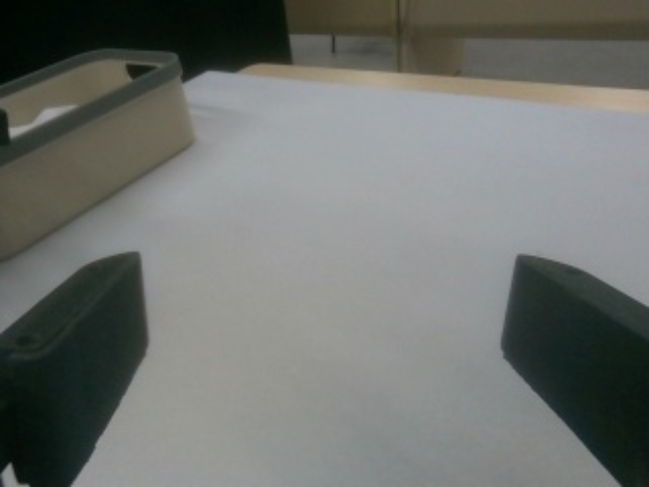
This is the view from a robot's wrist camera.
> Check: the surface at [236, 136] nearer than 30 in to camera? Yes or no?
Yes.
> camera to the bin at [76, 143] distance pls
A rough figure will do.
36 cm.
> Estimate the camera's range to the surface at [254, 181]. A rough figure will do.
Looks like 39 cm.
